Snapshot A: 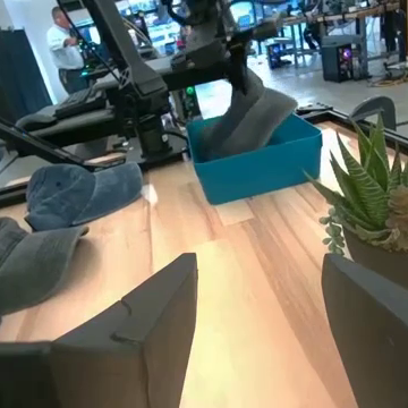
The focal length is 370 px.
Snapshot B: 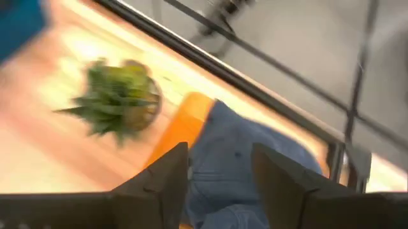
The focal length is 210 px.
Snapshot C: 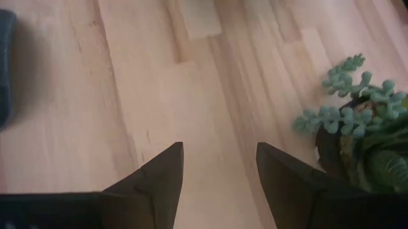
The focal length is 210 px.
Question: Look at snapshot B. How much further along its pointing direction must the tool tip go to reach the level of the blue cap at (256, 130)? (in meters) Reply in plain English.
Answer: Around 0.146 m to go.

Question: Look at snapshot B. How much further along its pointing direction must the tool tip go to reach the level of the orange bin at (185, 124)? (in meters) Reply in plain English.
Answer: About 0.214 m.

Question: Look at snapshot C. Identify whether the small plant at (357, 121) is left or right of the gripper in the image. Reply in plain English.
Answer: Confirmed: right.

